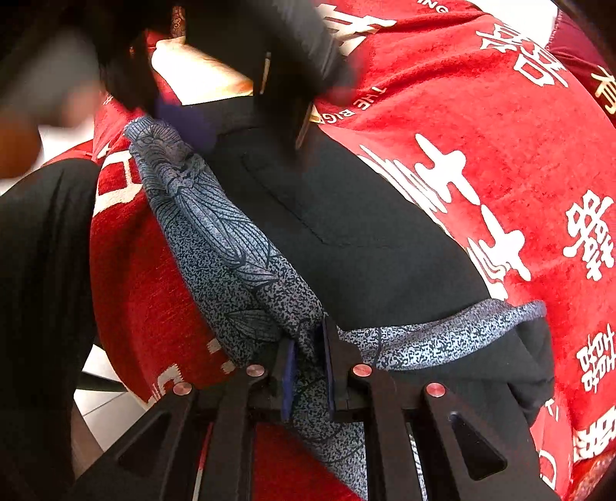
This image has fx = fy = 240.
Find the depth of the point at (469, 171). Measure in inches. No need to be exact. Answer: about 14 inches
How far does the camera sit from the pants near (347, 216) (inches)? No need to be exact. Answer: about 7 inches
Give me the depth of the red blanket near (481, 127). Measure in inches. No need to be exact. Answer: about 12 inches
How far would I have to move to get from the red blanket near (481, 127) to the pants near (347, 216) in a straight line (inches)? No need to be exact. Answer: about 16 inches
